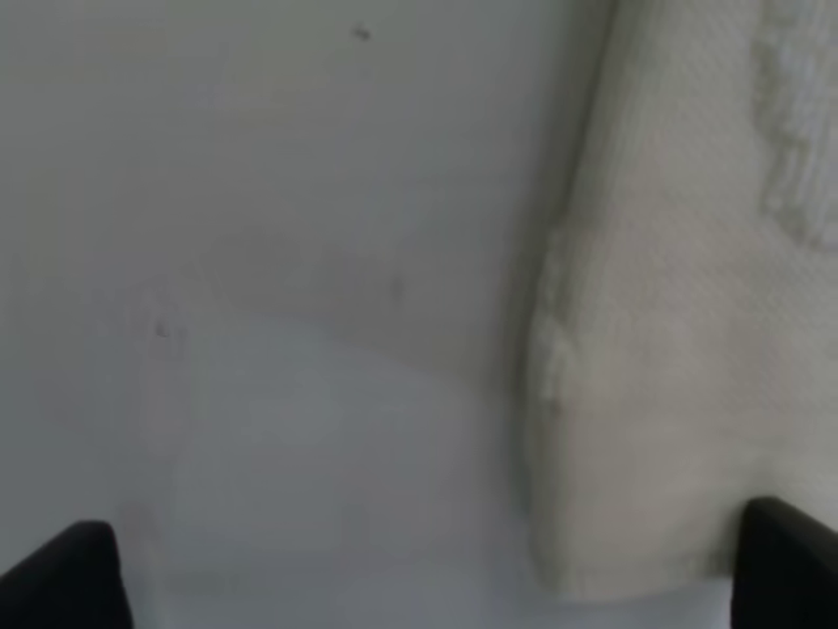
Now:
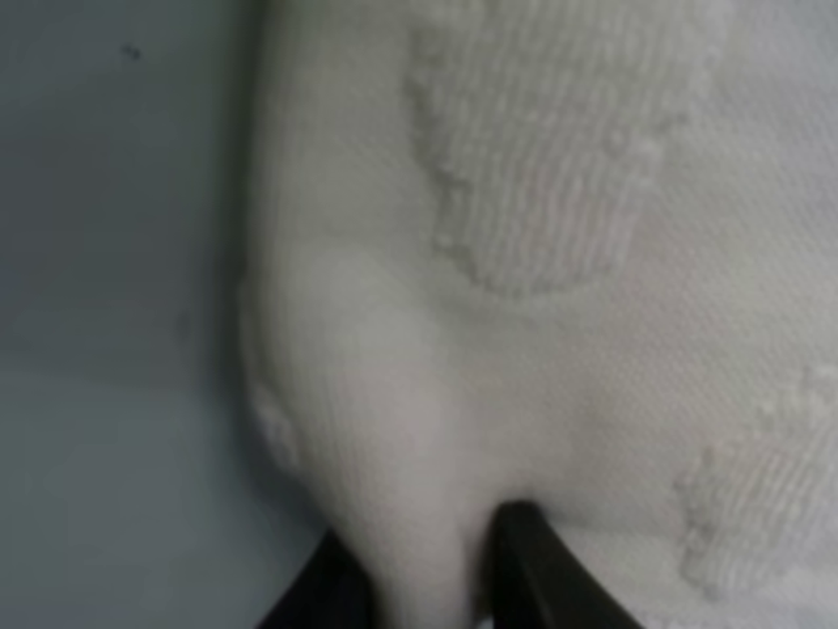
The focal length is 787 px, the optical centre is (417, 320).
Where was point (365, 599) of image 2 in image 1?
on the gripper
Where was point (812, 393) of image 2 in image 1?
out of view
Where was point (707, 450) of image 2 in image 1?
out of view
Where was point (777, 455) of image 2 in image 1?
out of view
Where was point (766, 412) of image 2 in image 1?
out of view
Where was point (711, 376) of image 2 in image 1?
out of view
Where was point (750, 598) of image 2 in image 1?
out of view
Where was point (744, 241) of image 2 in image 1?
out of view
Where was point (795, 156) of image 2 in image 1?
out of view
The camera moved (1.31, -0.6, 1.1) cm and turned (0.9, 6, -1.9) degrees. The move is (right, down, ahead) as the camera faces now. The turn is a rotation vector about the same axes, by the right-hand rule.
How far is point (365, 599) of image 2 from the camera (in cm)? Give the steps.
In image 1: it moves with the camera, so can't triangulate
Estimated depth ≈ 8.9 cm
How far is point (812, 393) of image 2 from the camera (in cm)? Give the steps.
In image 1: out of view, so can't triangulate
Estimated depth ≈ 10.7 cm
